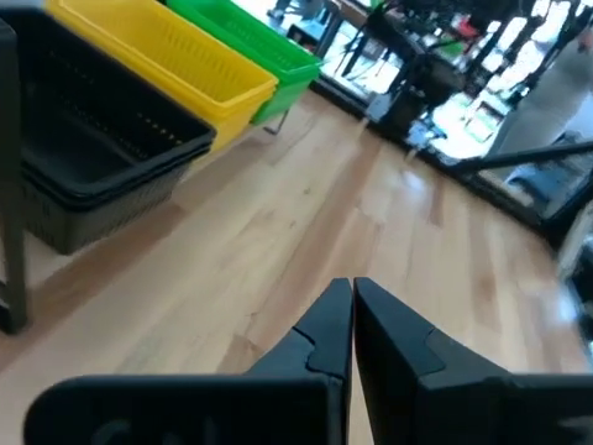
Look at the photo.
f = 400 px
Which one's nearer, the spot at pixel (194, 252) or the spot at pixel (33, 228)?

spot at pixel (33, 228)

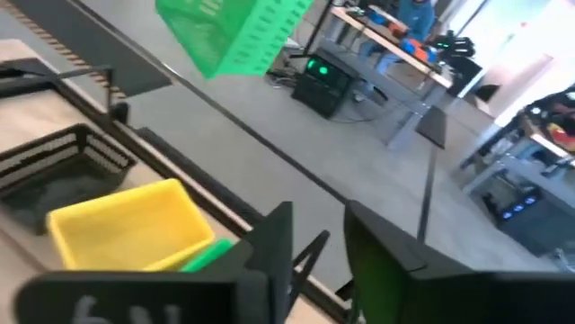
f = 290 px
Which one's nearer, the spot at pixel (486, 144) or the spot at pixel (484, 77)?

spot at pixel (486, 144)

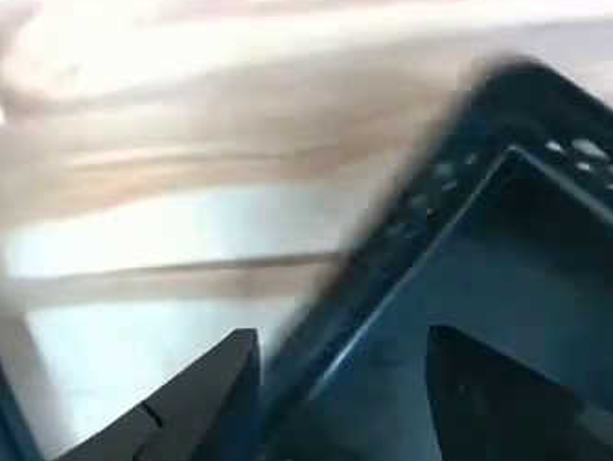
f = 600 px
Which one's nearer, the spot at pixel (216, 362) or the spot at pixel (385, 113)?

spot at pixel (216, 362)

